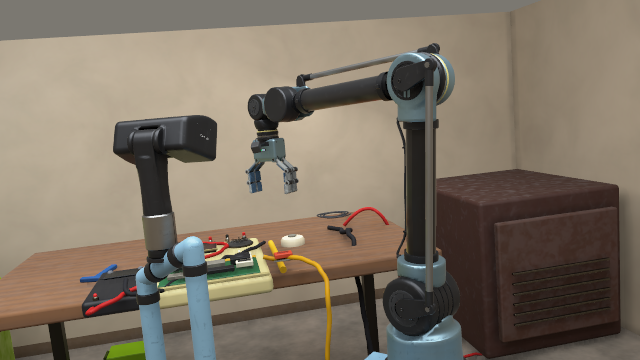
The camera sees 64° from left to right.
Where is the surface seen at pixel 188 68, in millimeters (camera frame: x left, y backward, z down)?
(770, -3029, -653)

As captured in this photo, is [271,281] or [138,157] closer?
[138,157]

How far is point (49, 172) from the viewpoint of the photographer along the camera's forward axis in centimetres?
294.0

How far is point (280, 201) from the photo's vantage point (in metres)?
3.23

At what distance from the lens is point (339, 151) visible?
3.27 m

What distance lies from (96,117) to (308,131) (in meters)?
1.24

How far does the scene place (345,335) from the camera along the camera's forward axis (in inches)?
115.28

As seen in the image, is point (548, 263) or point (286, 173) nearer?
point (286, 173)

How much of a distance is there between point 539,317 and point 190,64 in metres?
2.31

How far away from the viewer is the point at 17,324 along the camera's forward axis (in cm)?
146.8

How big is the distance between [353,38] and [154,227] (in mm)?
2639

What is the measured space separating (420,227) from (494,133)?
8.382 ft

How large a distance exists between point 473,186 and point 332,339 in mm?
1158

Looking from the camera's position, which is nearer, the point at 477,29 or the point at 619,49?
the point at 619,49

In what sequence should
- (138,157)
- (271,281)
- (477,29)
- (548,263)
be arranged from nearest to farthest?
(138,157) < (271,281) < (548,263) < (477,29)

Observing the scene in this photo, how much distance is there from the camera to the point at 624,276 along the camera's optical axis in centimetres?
267.2

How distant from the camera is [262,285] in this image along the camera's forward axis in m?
1.43

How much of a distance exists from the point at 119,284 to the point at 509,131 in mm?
2799

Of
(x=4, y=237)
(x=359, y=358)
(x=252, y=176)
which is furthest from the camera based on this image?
(x=4, y=237)

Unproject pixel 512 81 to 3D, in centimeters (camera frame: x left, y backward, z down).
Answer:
(-128.6, -345.4, -65.8)

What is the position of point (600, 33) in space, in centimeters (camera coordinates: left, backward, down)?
(-143.4, -264.4, -74.9)

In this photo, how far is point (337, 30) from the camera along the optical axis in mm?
3180

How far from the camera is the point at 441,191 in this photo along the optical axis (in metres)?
2.82
